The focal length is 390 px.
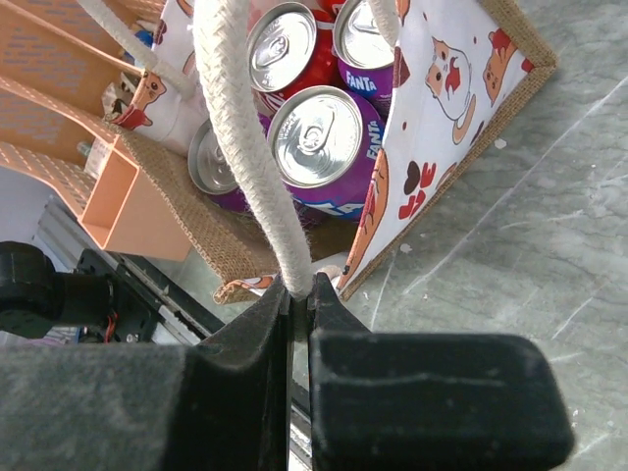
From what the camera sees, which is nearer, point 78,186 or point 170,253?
point 170,253

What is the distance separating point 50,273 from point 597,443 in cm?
48.0

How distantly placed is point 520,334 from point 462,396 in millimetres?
230

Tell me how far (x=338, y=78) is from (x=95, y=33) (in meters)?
0.481

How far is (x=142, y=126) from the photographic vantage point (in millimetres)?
237

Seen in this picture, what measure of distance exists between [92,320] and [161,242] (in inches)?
5.79

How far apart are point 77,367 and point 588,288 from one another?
9.84 inches

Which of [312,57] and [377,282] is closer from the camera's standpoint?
[312,57]

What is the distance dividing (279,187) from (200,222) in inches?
5.48

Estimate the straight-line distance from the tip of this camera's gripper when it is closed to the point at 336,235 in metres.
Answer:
0.117

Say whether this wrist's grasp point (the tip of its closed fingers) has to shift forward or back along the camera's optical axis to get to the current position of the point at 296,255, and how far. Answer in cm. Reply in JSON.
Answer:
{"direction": "back", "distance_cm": 4.7}

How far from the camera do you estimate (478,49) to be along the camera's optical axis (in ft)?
0.620

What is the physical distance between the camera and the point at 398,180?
15.9 centimetres

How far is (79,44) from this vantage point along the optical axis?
1.427 ft

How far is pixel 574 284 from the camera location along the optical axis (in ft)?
0.716

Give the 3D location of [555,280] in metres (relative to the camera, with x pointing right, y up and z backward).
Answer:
(0.137, -0.028, -0.224)

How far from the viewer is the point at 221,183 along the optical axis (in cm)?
23.3

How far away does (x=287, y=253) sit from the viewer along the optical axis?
3.97 inches

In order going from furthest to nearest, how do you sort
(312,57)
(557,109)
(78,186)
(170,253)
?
(78,186)
(170,253)
(557,109)
(312,57)

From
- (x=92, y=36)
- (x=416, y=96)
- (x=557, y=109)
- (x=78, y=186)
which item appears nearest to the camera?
(x=416, y=96)

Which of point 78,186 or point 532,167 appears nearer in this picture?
point 532,167

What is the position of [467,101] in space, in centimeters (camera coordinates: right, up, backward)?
(7.3, 6.5, -19.1)

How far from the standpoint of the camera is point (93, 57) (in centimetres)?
54.8

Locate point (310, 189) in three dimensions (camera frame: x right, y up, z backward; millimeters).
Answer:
(-6, 22, -197)

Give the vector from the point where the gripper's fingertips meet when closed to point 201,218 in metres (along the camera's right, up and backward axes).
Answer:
(-0.064, 0.025, -0.067)

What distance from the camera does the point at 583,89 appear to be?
235 mm

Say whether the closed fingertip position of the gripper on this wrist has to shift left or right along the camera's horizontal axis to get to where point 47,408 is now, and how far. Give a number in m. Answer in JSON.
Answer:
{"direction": "left", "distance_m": 0.019}
